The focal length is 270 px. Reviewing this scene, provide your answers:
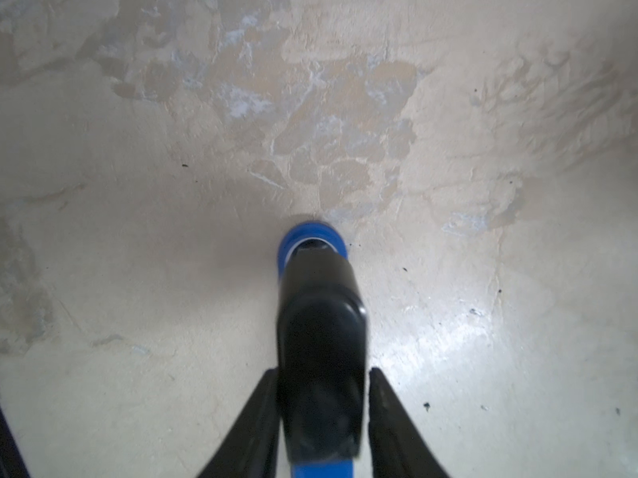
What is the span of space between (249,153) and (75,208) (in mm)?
98

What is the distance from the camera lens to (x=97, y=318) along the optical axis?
0.153 meters

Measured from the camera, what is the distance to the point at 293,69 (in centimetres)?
13.6

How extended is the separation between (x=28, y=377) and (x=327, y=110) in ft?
0.723

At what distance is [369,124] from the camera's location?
138mm

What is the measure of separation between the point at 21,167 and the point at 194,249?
3.97 inches

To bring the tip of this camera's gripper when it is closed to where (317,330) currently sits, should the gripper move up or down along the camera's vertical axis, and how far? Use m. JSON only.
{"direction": "up", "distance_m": 0.023}

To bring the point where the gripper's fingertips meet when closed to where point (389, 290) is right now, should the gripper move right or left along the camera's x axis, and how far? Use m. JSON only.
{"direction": "right", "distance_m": 0.038}

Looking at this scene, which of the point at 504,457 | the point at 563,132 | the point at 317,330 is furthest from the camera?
the point at 504,457

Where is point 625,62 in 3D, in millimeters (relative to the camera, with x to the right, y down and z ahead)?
(157, -85, 133)

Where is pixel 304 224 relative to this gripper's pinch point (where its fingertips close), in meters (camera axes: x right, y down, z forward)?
(-0.009, -0.056, 0.049)

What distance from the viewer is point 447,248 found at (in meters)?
0.145

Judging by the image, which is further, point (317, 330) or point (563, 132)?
point (563, 132)

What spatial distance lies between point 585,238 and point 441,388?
110mm

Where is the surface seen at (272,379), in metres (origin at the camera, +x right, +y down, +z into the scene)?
(-0.015, 0.042, 0.087)

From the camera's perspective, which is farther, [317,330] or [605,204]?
[605,204]

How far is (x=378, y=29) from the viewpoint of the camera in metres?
0.133

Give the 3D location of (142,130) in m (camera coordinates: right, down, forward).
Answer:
(-0.093, -0.053, 0.141)

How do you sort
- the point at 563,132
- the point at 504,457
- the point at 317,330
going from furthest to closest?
1. the point at 504,457
2. the point at 563,132
3. the point at 317,330

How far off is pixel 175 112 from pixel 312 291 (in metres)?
0.122

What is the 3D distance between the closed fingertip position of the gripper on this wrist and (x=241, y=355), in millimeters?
74

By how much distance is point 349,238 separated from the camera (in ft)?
0.476

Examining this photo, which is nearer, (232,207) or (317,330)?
(317,330)

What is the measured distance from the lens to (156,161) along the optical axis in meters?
0.143

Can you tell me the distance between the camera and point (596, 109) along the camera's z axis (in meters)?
0.135

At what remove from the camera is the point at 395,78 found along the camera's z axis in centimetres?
13.5
